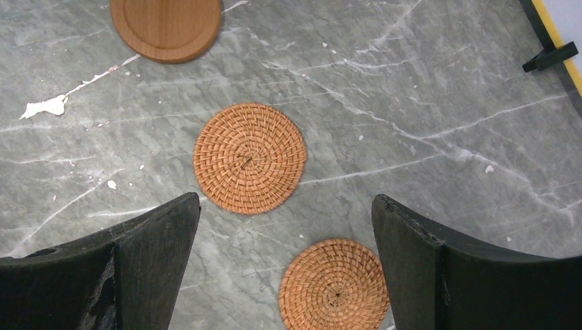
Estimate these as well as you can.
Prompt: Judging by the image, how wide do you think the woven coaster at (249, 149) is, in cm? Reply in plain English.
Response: The real width of the woven coaster at (249, 149) is roughly 9.7cm.

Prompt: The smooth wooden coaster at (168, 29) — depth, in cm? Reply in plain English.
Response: The smooth wooden coaster at (168, 29) is at a depth of 25.4cm.

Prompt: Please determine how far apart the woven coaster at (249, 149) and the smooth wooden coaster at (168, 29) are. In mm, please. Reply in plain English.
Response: Measured in 3D, the distance from the woven coaster at (249, 149) to the smooth wooden coaster at (168, 29) is 124mm.

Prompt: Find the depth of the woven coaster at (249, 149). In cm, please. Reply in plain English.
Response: Seen from the camera, the woven coaster at (249, 149) lies at a depth of 26.4cm.

